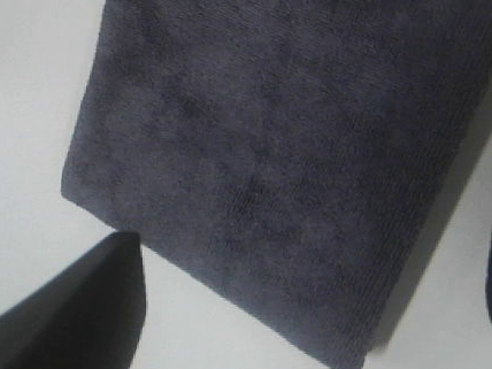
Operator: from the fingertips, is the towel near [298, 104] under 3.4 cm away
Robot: no
